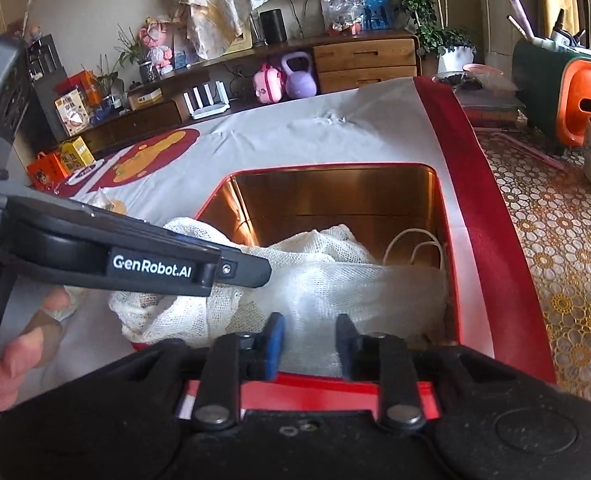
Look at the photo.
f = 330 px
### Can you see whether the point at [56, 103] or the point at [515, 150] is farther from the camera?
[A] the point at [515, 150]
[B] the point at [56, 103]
B

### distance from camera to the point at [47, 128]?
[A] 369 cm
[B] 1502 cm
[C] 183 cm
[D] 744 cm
C

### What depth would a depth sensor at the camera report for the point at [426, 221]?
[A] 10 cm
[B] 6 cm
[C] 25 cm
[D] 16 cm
C

